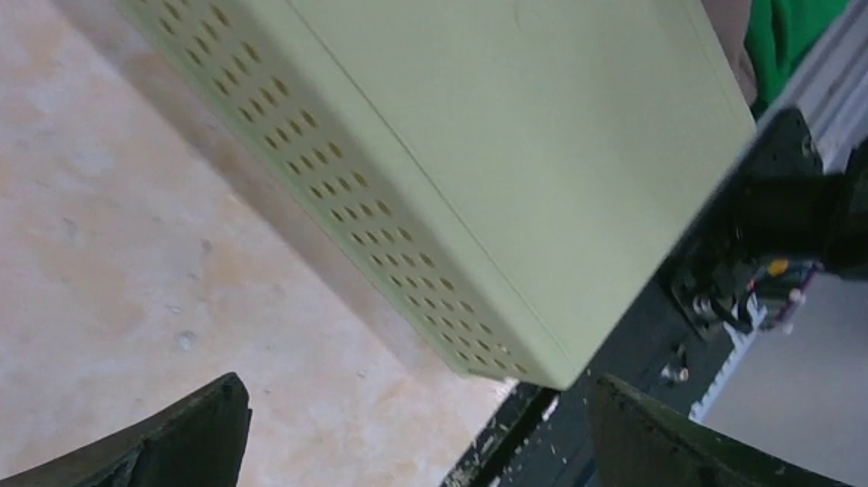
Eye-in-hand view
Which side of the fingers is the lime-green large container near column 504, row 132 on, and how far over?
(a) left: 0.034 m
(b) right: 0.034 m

b

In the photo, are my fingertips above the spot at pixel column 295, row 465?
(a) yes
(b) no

a

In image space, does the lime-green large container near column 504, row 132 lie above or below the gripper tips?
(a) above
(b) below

a

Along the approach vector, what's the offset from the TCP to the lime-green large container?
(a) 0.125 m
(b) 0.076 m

a

